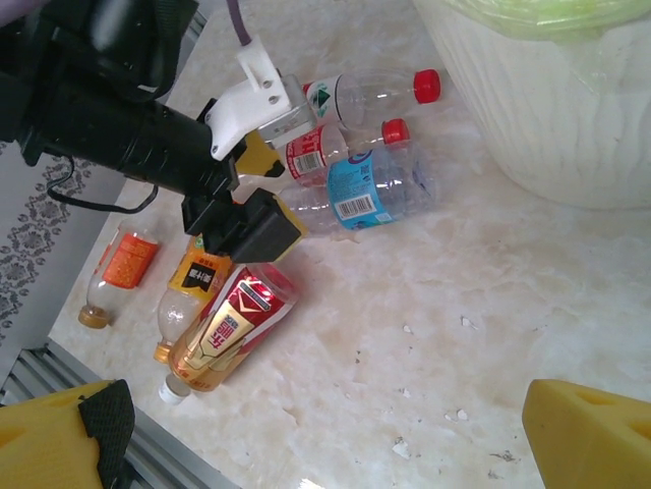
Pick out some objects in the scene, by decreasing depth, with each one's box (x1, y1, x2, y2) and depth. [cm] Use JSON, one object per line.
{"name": "plastic bottle orange cap", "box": [77, 305, 111, 329], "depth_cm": 56.8}
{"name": "plastic bottle orange cap", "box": [154, 343, 171, 364], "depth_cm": 45.0}
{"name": "plastic bottle red cap", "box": [414, 69, 441, 104], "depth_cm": 39.5}
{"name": "plastic bottle red cap", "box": [381, 118, 410, 145], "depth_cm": 39.3}
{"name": "red gold beverage bottle", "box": [161, 264, 298, 401], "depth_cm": 37.6}
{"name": "plastic bottle blue label", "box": [328, 151, 395, 230], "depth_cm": 35.8}
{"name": "white trash bin", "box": [414, 0, 651, 209], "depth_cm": 21.6}

